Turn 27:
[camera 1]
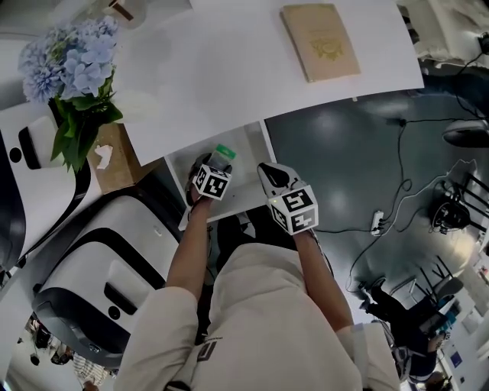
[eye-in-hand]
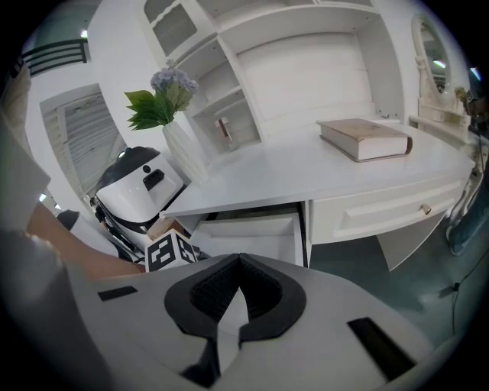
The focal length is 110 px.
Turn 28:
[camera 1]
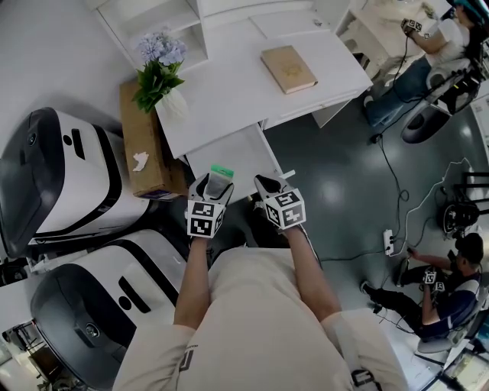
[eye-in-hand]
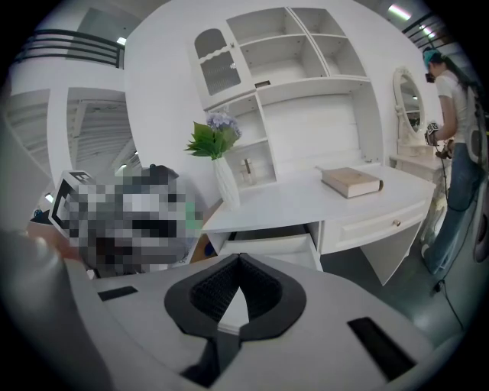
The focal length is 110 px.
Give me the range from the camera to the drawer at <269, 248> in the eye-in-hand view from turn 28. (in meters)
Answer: about 0.430 m
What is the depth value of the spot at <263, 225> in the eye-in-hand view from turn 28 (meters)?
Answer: about 0.325 m
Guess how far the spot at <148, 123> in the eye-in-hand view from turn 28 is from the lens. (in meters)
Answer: about 0.855 m
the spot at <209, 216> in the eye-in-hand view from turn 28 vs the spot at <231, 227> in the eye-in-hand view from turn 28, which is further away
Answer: the spot at <209, 216> in the eye-in-hand view from turn 28
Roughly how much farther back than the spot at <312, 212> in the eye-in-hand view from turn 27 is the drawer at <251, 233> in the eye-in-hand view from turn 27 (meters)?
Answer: about 0.180 m
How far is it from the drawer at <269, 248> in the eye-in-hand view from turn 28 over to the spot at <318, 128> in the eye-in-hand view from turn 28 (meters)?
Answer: about 0.817 m
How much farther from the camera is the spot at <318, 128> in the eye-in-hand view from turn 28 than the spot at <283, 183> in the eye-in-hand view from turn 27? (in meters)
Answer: 0.441 m
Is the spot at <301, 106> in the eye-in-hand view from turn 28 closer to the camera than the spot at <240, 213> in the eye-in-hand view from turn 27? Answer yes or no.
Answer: no
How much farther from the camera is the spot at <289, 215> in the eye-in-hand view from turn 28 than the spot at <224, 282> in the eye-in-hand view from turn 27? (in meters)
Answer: 0.250 m
